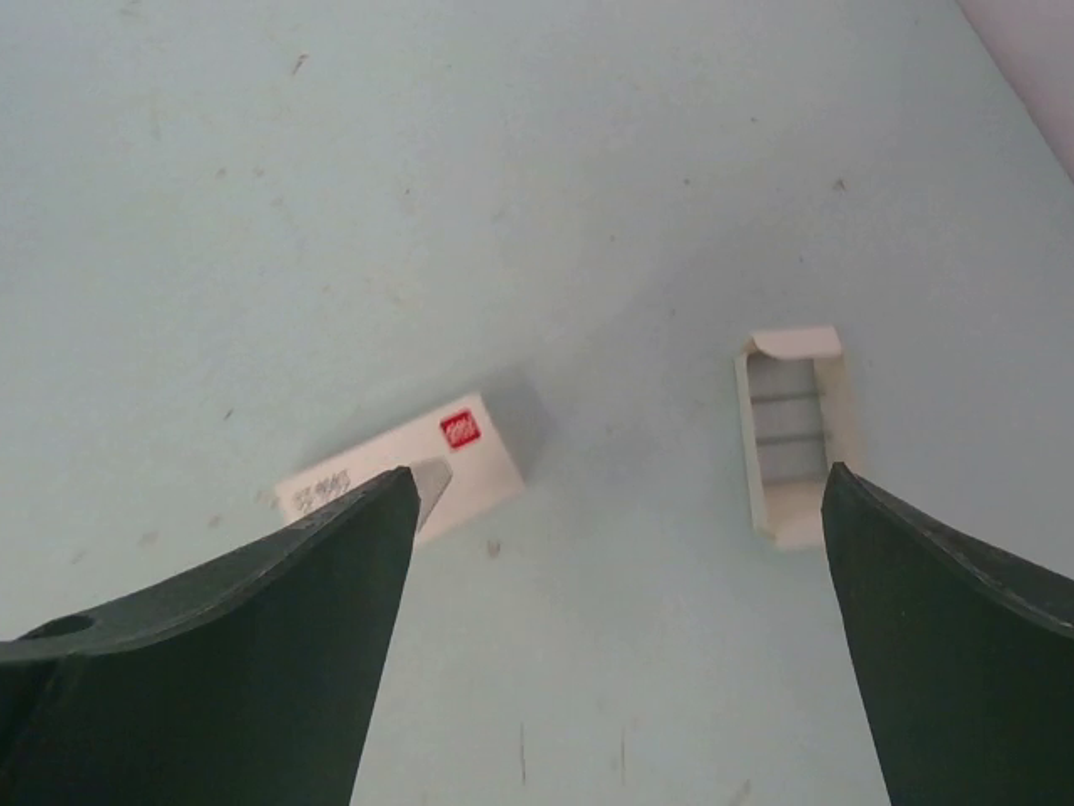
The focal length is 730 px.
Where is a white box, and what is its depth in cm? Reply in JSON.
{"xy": [794, 385], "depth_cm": 22.8}
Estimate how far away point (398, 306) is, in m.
0.200
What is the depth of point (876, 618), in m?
0.118
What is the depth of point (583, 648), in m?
0.205
